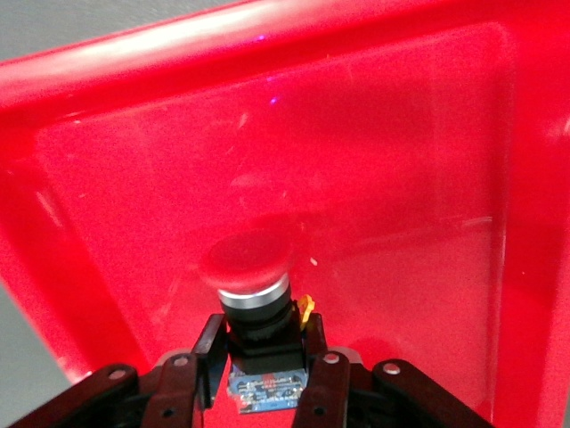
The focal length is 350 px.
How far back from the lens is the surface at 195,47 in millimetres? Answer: 125
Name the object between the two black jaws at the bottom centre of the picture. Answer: It is a mushroom-head push button, like an emergency stop switch.
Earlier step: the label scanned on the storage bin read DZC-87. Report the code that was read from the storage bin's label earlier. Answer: The code read from the storage bin's label was DZC-87.
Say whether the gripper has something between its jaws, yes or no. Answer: Yes, it does.
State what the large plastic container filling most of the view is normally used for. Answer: It is normally used for holding or carrying items.
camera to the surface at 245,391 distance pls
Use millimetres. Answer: 144
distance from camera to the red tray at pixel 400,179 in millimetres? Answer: 165
